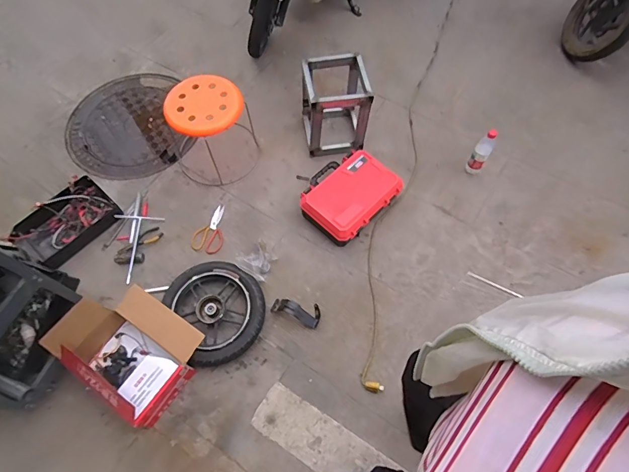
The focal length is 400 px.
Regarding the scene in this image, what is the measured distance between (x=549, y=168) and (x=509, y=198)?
0.243 meters

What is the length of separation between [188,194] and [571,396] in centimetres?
164.5

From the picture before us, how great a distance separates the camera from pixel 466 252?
156.3 cm

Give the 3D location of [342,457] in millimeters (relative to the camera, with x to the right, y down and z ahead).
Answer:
(89, 710, 1278)

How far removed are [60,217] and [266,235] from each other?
2.784ft

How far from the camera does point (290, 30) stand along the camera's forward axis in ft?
6.749

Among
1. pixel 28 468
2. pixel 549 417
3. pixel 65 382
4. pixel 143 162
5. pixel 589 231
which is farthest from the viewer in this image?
pixel 143 162

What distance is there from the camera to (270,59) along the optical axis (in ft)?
6.644

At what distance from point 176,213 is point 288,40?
1.090m

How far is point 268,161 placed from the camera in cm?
179.2

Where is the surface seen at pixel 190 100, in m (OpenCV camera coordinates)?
(-0.468, -0.512, 1.511)

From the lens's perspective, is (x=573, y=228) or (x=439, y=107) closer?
(x=573, y=228)

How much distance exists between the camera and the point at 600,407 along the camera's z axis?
206 mm

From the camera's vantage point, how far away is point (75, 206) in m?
1.649

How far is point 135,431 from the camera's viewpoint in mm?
1341

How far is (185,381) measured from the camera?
4.545 ft

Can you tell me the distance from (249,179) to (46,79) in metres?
1.257

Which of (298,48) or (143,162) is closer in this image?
(143,162)

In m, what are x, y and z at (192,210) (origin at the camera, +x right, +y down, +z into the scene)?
(-0.506, -0.106, 1.660)

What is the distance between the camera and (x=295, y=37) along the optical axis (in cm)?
207.8

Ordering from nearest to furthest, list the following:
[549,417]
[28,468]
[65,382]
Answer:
[549,417]
[28,468]
[65,382]

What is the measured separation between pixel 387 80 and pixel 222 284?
3.879 ft

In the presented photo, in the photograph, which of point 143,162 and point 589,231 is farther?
point 143,162
